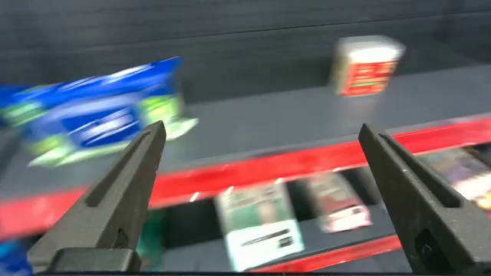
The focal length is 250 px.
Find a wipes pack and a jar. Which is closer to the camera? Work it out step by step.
Wipes pack: at (100, 111), depth ~ 30.7 cm
Jar: at (367, 65), depth ~ 39.6 cm
Compare the depths: 30.7 < 39.6
Closer to the camera: wipes pack
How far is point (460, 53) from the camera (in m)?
0.555
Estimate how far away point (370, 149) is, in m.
0.121
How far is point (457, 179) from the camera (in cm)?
74.7
